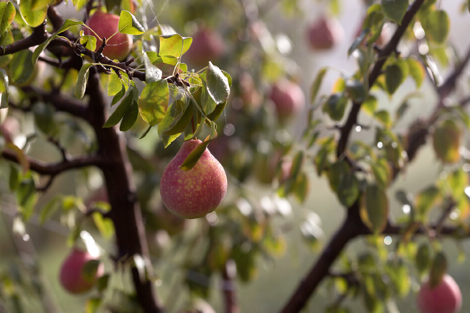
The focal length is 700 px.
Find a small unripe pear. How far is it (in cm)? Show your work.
Position in the image: (193, 184)
Edges: (183, 217), (200, 140)
Size in the image = sqrt((200 - 183)**2 + (217 - 140)**2) = 79 px
Actual size ~ 6.9 cm
Depth = focal length * actual size / size in the image = 700 * 6.9 / 79 = 61.1 cm
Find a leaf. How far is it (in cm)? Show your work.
Position in the image: (374, 208)
Edges: (373, 184), (376, 232)
Size in the image = sqrt((376 - 373)**2 + (232 - 184)**2) = 48 px
Actual size ~ 5.8 cm
Depth = focal length * actual size / size in the image = 700 * 5.8 / 48 = 84.6 cm
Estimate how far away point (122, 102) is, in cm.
58.5
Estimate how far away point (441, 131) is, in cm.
94.6
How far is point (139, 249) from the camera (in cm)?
97.7
